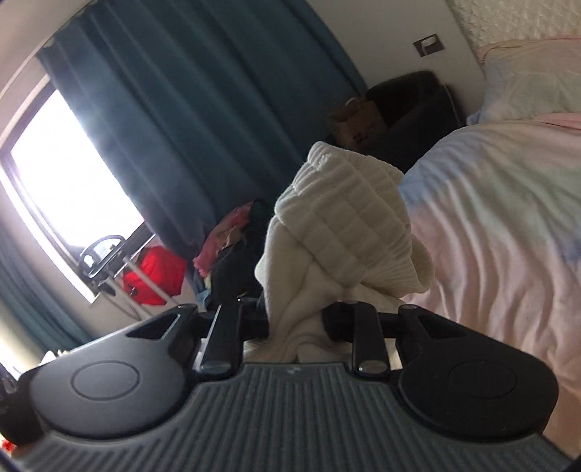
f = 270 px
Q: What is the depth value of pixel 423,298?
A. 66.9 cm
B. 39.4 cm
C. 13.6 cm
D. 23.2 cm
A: B.
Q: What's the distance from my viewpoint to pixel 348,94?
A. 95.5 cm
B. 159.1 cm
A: B.
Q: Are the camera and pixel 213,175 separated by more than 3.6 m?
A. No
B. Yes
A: A.
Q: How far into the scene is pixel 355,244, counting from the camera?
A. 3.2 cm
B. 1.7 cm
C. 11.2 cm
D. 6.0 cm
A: C.
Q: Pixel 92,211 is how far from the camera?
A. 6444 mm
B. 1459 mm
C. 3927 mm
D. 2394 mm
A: B.
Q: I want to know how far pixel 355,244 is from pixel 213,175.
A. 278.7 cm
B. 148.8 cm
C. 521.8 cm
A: B.
